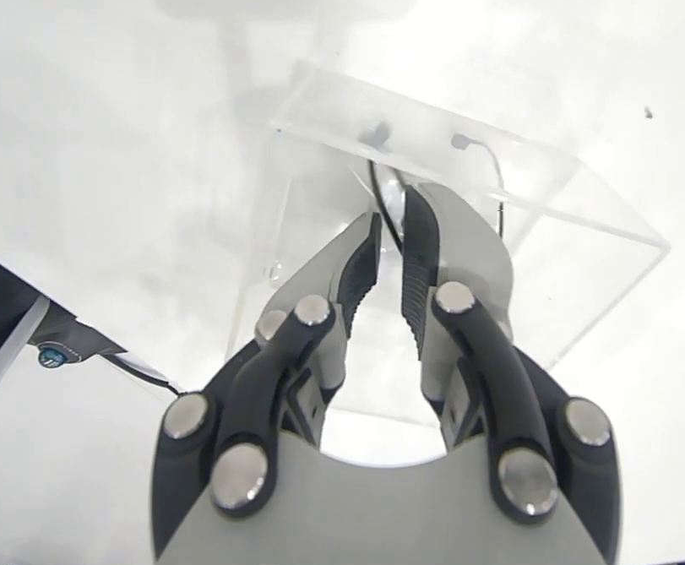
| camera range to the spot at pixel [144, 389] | 5ft |
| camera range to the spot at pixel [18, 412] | 5ft |
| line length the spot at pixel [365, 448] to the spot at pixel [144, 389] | 5ft |
